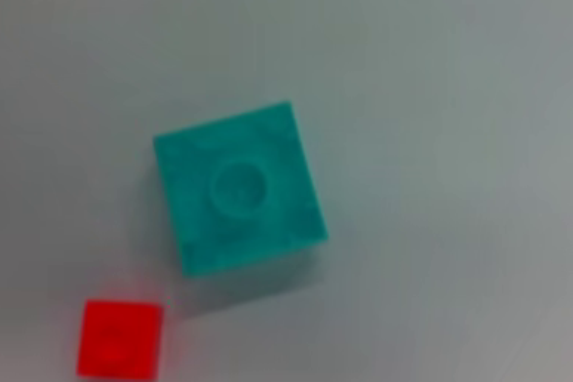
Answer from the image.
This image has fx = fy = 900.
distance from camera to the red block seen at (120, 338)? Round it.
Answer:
20 centimeters.
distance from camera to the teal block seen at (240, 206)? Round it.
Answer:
20 centimeters.
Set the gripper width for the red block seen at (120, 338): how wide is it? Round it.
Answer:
2 centimeters.
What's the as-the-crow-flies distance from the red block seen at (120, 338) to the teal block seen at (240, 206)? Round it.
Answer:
4 centimeters.
